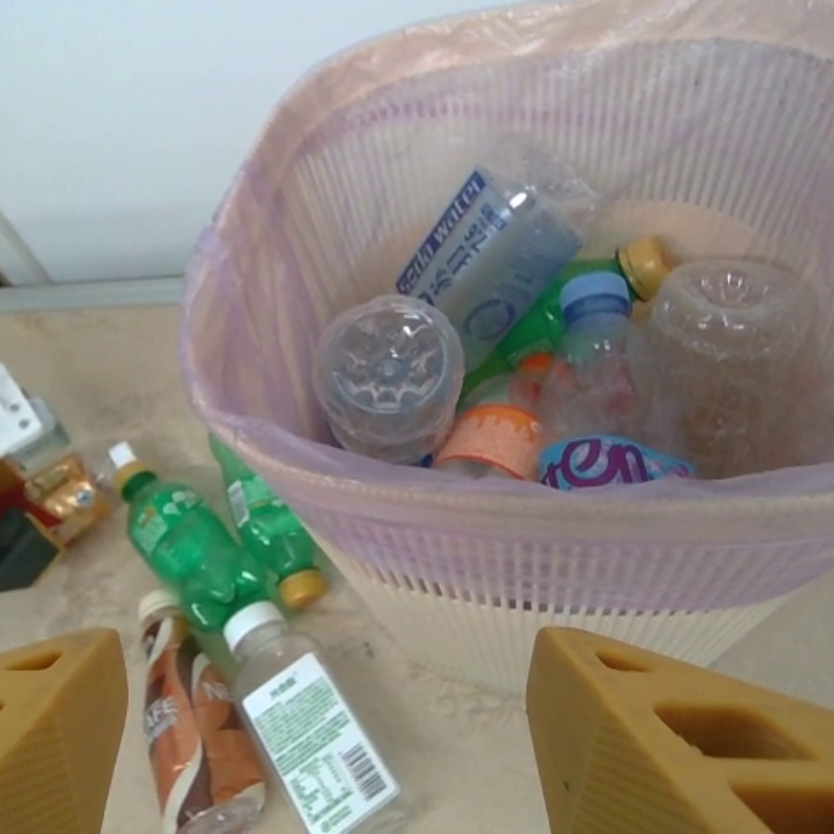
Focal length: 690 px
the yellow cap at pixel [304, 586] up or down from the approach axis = Down.
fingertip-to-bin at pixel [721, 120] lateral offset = Right by 17 cm.
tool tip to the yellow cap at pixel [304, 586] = 38 cm.
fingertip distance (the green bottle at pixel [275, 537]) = 39 cm.
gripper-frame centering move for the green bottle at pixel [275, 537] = Left by 4 cm; down by 22 cm.
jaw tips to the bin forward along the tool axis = 26 cm.
